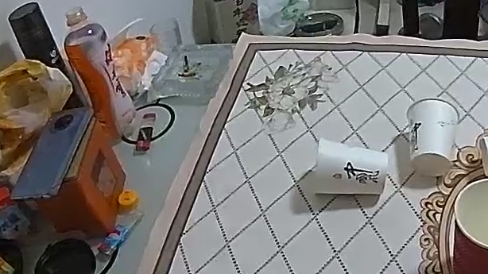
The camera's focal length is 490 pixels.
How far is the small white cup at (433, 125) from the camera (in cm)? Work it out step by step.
True size ≈ 10.7 cm
Edges: (433, 98), (433, 175)
Size in the image = 175 - 98 = 77 px
Distance = focal length * true size / size in the image = 490 * 10.7 / 77 = 68.1 cm
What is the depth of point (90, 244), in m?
0.620
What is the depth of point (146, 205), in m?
0.672
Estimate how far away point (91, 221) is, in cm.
60.2
